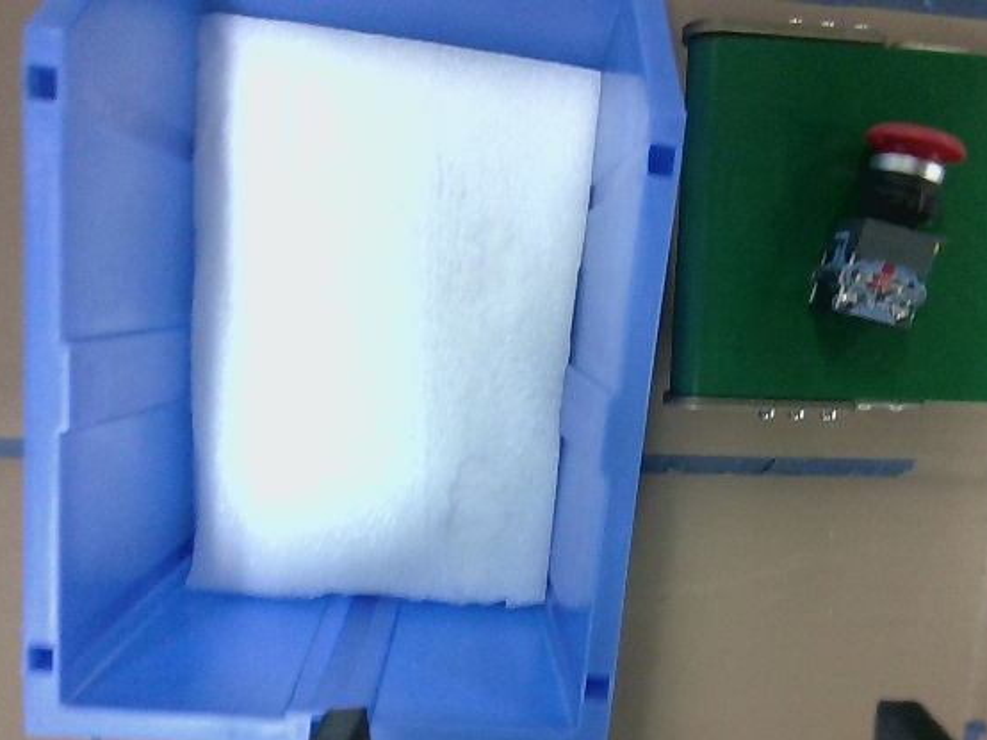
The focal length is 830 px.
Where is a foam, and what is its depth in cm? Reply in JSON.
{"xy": [394, 186], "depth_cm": 35.5}
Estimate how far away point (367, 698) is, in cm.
31.0
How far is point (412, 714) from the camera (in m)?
0.305
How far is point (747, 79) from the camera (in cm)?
33.2
